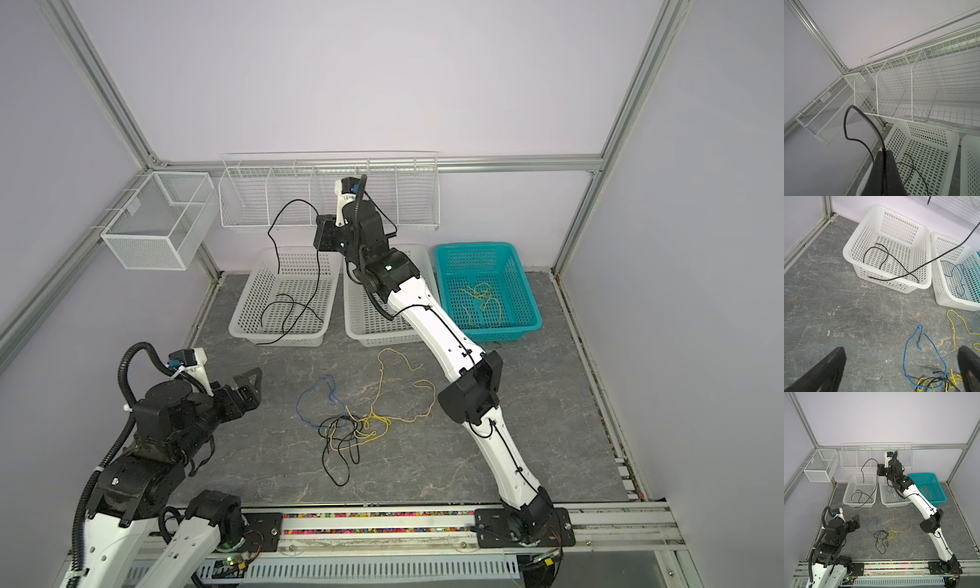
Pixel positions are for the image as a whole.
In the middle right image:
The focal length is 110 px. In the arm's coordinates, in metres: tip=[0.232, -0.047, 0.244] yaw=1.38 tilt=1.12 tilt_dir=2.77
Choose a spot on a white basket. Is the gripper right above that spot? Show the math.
White basket: at (893, 286)
Spot straight below the gripper: (863, 370)
Error right in the picture ≈ 0.058 m
Error up in the picture ≈ 0.222 m
Picture right, in the arm's axes = (cos(yaw), sin(yaw)) = (cos(1.38), sin(1.38)) = (0.190, 0.982)
Picture up, in the arm's axes = (-sin(yaw), cos(yaw)) = (-0.982, 0.190)
Move = error right × picture right + error up × picture up = 0.058 × (0.190, 0.982) + 0.222 × (-0.982, 0.190) = (-0.207, 0.099) m
Goal = tip + move = (0.232, -0.047) + (-0.207, 0.099) = (0.025, 0.052) m
Distance to move = √((-0.207)² + 0.099²) = 0.229 m
Lined up (within 0.02 m)? 0.229 ≥ 0.02, so no
